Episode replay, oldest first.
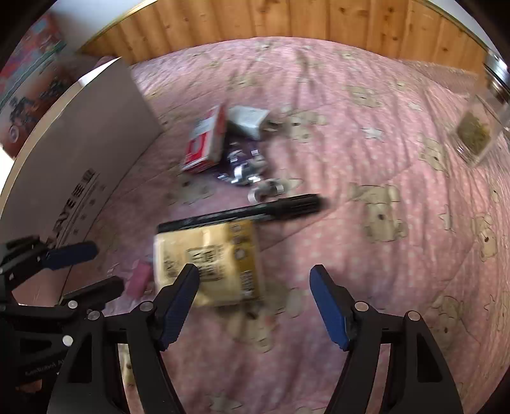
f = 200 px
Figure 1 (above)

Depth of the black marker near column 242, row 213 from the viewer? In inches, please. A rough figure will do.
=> ~6 in
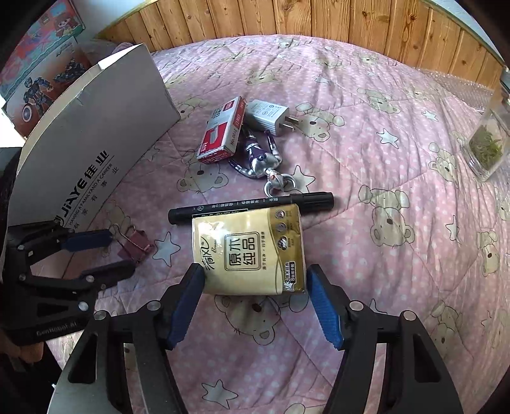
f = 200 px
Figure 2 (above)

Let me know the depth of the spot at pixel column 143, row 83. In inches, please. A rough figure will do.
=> ~6 in
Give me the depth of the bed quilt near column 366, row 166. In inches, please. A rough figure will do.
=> ~6 in
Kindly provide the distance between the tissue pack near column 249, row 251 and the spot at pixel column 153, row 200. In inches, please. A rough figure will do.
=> ~5 in
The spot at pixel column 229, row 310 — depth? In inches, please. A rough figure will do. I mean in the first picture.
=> ~5 in
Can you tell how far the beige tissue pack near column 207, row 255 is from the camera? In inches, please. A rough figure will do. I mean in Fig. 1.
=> ~5 in
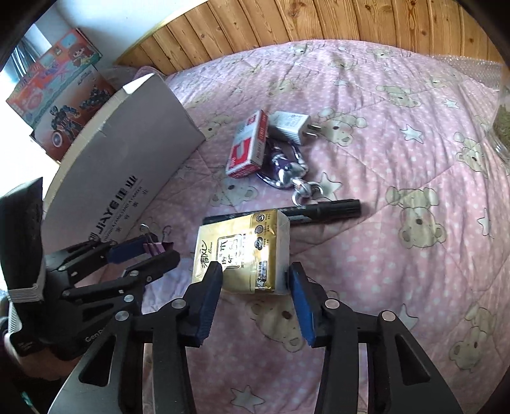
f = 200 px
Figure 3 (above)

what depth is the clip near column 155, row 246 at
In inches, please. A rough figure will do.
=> ~7 in
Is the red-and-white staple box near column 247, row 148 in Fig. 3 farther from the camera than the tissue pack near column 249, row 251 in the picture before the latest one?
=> Yep
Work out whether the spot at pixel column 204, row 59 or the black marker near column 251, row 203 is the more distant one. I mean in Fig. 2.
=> The spot at pixel column 204, row 59
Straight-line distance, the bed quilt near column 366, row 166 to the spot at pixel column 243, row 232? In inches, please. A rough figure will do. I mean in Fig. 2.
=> ~5 in
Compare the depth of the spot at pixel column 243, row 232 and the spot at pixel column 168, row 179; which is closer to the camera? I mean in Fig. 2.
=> The spot at pixel column 243, row 232
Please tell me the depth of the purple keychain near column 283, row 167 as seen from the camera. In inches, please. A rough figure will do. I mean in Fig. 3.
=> ~7 in
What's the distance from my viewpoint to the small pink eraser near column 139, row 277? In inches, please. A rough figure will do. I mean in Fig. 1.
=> ~5 in
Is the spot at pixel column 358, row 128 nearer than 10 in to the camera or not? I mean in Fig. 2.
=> Yep
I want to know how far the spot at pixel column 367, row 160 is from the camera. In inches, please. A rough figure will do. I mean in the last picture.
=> ~6 in
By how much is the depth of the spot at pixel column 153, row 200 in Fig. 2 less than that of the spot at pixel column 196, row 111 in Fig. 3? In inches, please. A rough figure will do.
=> 5 in
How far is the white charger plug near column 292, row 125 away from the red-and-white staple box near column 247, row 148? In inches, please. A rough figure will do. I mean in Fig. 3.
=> ~2 in
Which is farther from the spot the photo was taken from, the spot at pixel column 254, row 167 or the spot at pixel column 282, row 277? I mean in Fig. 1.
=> The spot at pixel column 254, row 167
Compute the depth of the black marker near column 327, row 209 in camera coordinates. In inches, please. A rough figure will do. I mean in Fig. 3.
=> ~5 in
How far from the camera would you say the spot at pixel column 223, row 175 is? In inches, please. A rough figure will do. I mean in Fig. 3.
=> ~8 in
